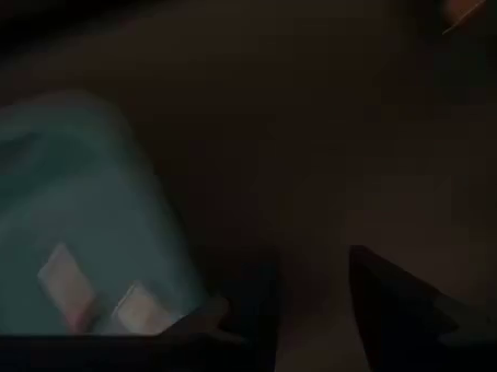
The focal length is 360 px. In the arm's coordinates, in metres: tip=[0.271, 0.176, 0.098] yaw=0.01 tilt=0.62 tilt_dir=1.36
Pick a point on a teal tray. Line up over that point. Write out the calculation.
Teal tray: pixel (24, 197)
Spot straight below the gripper: (270, 275)
Gap right in the image ≈ -0.128 m
Gap up in the image ≈ 0.036 m
Image right, in the arm's axes = (cos(yaw), sin(yaw)) = (cos(0.01), sin(0.01)) = (1.000, 0.010)
Image up, in the arm's axes = (-sin(yaw), cos(yaw)) = (-0.010, 1.000)
Move = gap right × image right + gap up × image up = -0.128 × (1.000, 0.010) + 0.036 × (-0.010, 1.000) = (-0.128, 0.035) m
Target = tip + move = (0.271, 0.176) + (-0.128, 0.035) = (0.143, 0.211) m
Length of the move = √((-0.128)² + 0.035²) = 0.133 m
Already lined up (within 0.02 m)? 0.133 ≥ 0.02, so no
